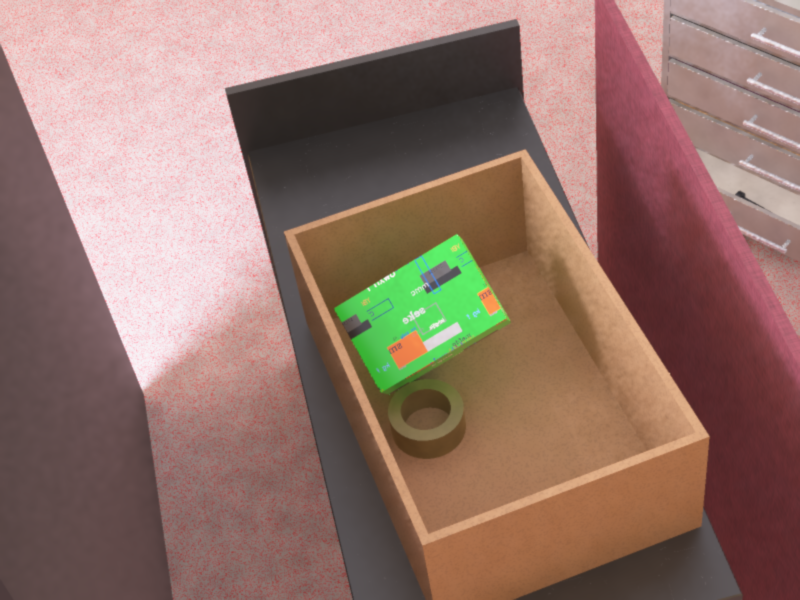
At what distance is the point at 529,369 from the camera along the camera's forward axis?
2.248 m

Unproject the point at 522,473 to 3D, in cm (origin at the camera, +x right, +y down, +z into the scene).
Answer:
(18.0, 25.6, 212.4)

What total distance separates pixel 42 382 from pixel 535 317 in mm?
781

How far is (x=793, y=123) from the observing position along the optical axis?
297.4 cm

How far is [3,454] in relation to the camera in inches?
66.14

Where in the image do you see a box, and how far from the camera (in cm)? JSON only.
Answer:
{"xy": [422, 315], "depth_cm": 213.6}

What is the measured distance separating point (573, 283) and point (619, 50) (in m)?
0.527

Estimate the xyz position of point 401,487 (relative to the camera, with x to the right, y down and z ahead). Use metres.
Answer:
(0.002, 0.243, 1.873)

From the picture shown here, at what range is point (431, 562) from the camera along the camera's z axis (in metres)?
1.850

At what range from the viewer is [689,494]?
1.961 meters

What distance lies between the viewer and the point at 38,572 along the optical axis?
1.708 metres

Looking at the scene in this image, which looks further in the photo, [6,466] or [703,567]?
[703,567]

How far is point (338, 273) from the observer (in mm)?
2287

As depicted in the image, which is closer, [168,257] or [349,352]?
[349,352]

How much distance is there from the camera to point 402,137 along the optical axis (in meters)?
2.627

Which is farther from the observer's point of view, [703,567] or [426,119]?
[426,119]

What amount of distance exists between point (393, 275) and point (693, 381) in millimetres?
702

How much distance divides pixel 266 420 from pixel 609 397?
1.033 m
